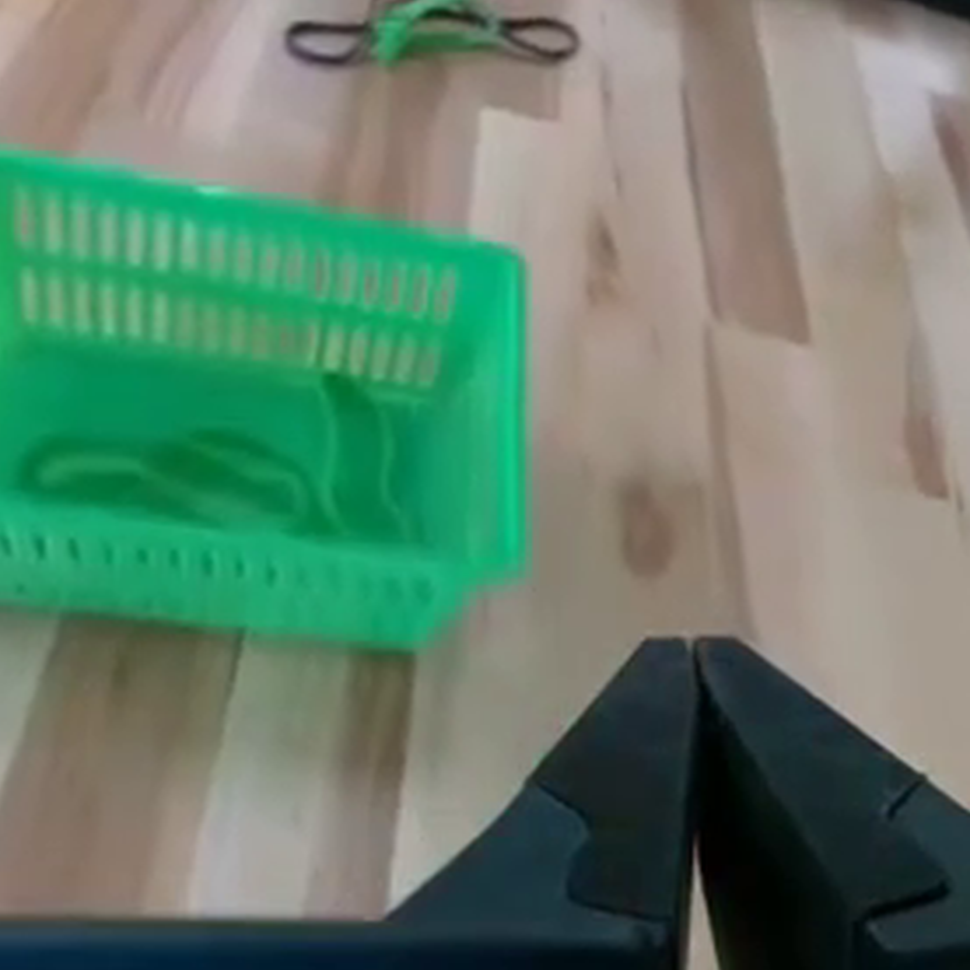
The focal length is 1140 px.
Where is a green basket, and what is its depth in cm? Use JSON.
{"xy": [162, 414], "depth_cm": 31.6}
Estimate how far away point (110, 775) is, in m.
0.26
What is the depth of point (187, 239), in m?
0.30
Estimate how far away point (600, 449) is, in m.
0.36
